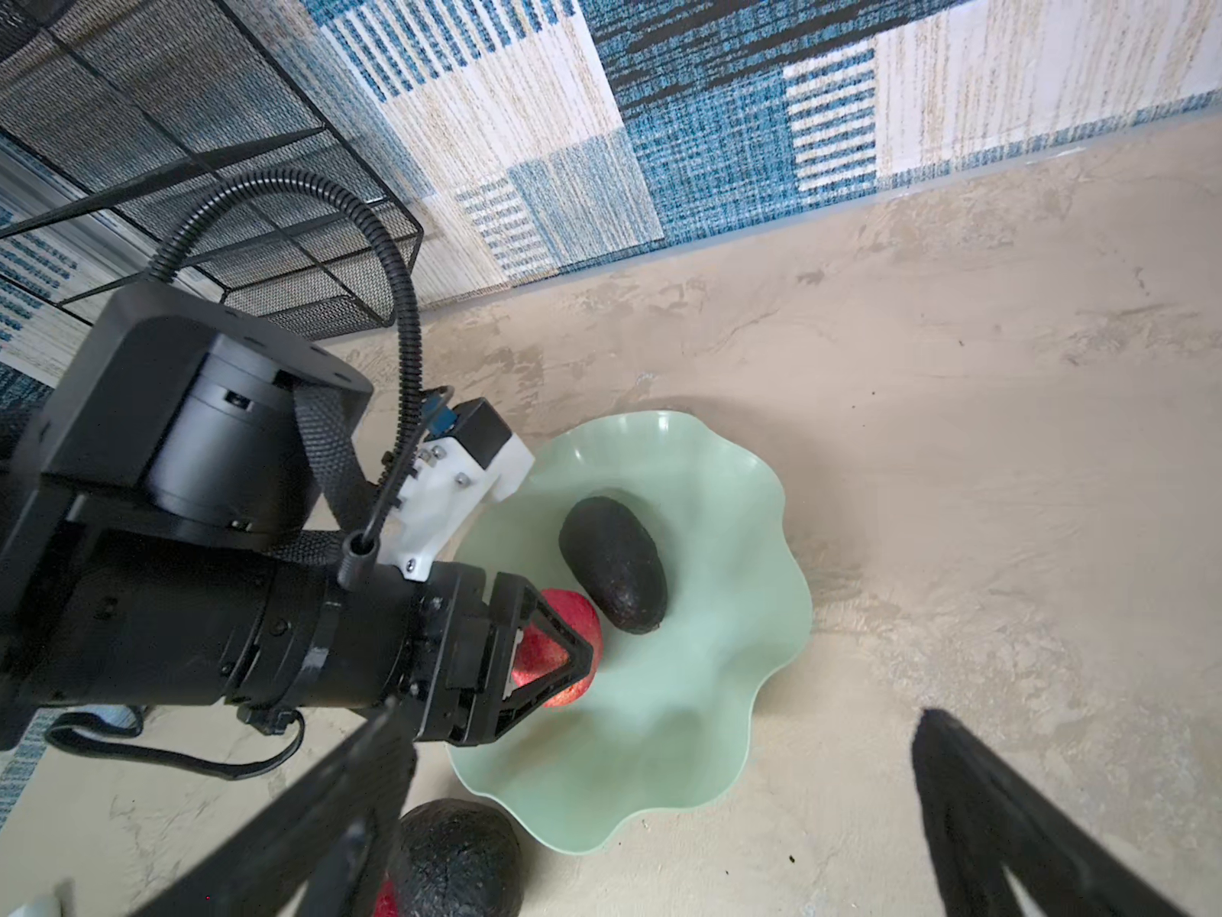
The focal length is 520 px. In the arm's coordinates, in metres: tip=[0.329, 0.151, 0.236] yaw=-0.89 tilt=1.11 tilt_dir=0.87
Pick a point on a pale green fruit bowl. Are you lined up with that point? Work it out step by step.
Pale green fruit bowl: pixel (691, 715)
Spot straight below the gripper: (808, 802)
Gap right in the picture ≈ -0.058 m
Gap up in the picture ≈ 0.040 m
Picture right, in the arm's axes = (cos(yaw), sin(yaw)) = (cos(-0.89), sin(-0.89)) = (0.629, -0.777)
Picture up, in the arm's axes = (-sin(yaw), cos(yaw)) = (0.777, 0.629)
Move = gap right × picture right + gap up × picture up = -0.058 × (0.629, -0.777) + 0.040 × (0.777, 0.629) = (-0.005, 0.070) m
Goal = tip + move = (0.329, 0.151) + (-0.005, 0.070) = (0.324, 0.221) m
Length of the move = √((-0.005)² + 0.070²) = 0.070 m
Lined up (within 0.02 m)? 0.070 ≥ 0.02, so no
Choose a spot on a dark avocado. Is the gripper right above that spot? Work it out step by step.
Dark avocado: pixel (615, 564)
Spot straight below the gripper: (808, 802)
Gap right in the picture ≈ -0.089 m
Gap up in the picture ≈ 0.114 m
Picture right, in the arm's axes = (cos(yaw), sin(yaw)) = (cos(-0.89), sin(-0.89)) = (0.629, -0.777)
Picture up, in the arm's axes = (-sin(yaw), cos(yaw)) = (0.777, 0.629)
Move = gap right × picture right + gap up × picture up = -0.089 × (0.629, -0.777) + 0.114 × (0.777, 0.629) = (0.033, 0.141) m
Goal = tip + move = (0.329, 0.151) + (0.033, 0.141) = (0.362, 0.292) m
Length of the move = √(0.033² + 0.141²) = 0.145 m
Lined up (within 0.02 m)? 0.145 ≥ 0.02, so no
